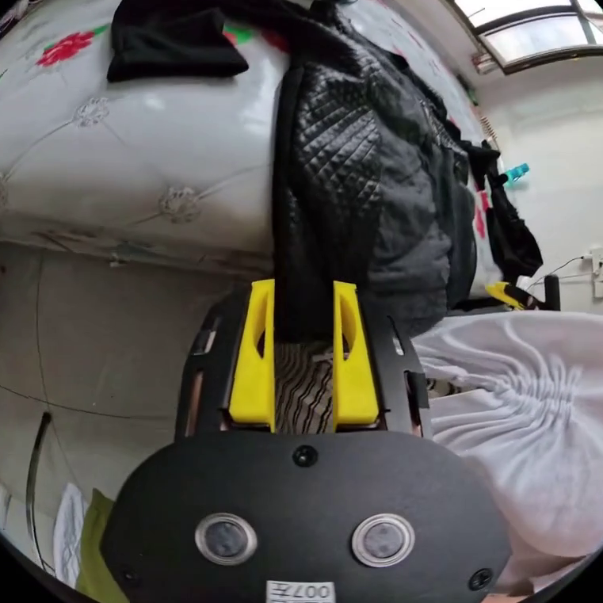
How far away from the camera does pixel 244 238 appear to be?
17.6 cm

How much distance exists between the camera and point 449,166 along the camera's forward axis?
11.92 inches

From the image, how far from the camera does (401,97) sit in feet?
0.689

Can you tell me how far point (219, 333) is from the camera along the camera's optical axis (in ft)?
0.289

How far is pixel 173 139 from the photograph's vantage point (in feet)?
0.388

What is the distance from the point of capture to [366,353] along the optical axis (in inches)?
3.24

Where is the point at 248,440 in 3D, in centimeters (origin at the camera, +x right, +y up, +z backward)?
(-1.4, -3.7, -5.2)

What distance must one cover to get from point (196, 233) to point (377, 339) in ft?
0.499

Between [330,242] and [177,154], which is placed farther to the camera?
[330,242]

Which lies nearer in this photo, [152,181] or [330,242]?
[152,181]

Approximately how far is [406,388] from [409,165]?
0.285 metres

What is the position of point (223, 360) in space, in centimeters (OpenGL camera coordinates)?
(-2.8, -2.2, -7.8)

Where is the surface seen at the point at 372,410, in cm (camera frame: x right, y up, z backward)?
(2.2, -3.5, -6.5)

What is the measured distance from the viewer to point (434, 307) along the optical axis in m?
0.290

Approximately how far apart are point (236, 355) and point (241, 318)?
1.9cm

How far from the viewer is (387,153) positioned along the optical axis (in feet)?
0.677

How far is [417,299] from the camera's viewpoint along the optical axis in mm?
271

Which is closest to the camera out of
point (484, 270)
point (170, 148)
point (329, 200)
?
point (170, 148)

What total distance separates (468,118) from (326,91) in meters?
1.214

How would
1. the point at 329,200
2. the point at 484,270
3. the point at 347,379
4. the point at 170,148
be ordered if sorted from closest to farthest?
the point at 347,379 < the point at 170,148 < the point at 329,200 < the point at 484,270

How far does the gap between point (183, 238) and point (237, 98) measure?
0.132 m

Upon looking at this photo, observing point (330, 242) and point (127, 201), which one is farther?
point (330, 242)
